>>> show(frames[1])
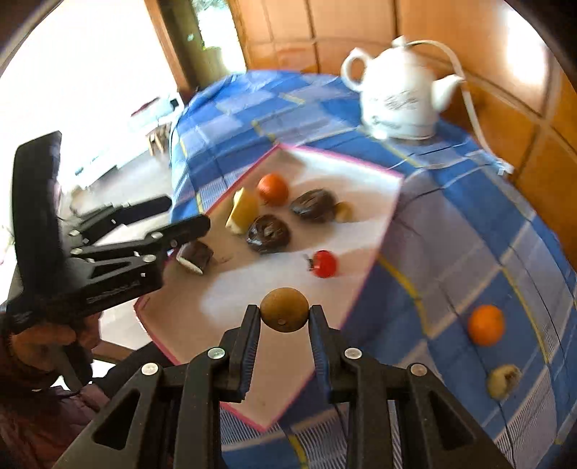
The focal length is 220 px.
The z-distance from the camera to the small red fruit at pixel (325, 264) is 19.5 centimeters.
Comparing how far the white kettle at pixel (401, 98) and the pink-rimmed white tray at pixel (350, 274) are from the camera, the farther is the white kettle.
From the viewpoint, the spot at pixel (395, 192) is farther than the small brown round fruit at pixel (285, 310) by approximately 10.9 centimeters.
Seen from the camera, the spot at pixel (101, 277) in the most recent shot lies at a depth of 8.6 centimeters.
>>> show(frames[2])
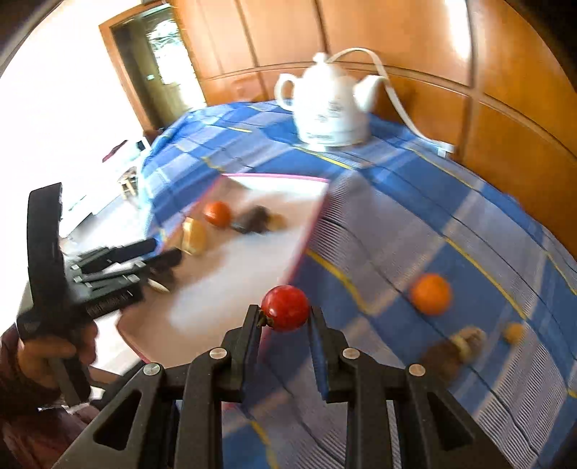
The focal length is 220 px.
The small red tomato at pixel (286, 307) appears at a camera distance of 10.8 centimeters.
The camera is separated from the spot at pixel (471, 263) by 20.2 centimeters.
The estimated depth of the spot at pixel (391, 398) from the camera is 6.3 centimeters.
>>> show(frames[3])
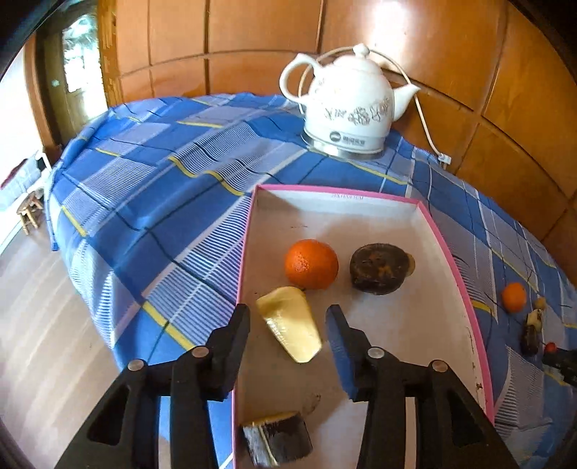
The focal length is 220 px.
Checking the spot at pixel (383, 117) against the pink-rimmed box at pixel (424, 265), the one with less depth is the pink-rimmed box at pixel (424, 265).
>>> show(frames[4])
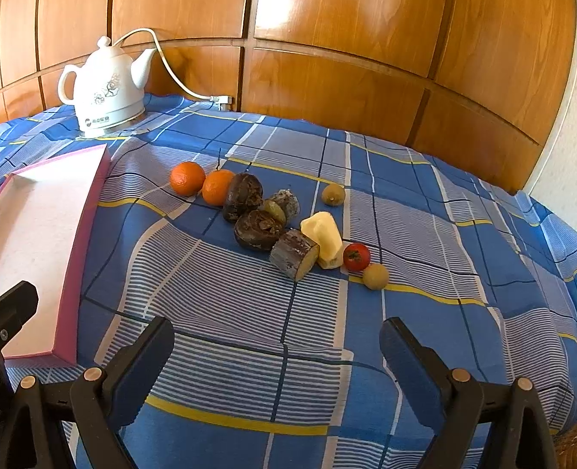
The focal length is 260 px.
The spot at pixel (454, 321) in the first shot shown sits 16.5 centimeters from the camera.
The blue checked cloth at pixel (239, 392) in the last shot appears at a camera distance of 13.0 centimeters.
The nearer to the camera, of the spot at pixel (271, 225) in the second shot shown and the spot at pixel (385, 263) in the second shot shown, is the spot at pixel (385, 263) in the second shot shown.
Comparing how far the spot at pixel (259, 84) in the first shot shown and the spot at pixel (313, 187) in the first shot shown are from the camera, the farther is the spot at pixel (259, 84) in the first shot shown.
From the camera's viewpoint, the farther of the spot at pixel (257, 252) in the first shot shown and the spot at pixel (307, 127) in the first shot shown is the spot at pixel (307, 127) in the first shot shown.
